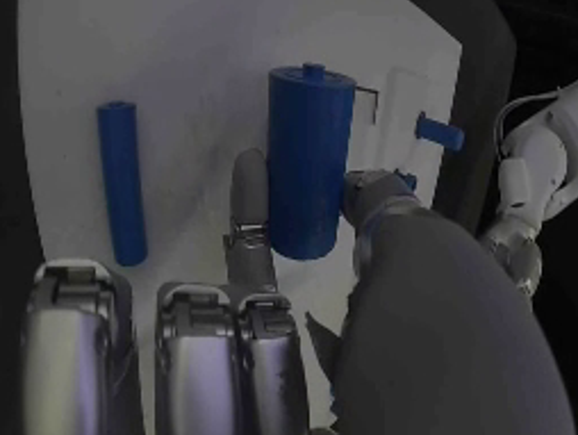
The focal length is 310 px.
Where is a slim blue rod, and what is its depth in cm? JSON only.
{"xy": [121, 181], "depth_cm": 9.9}
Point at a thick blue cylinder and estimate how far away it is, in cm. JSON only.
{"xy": [308, 160], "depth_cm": 11.4}
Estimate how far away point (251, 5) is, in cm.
12.7
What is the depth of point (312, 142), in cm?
11.1
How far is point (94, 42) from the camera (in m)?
0.086
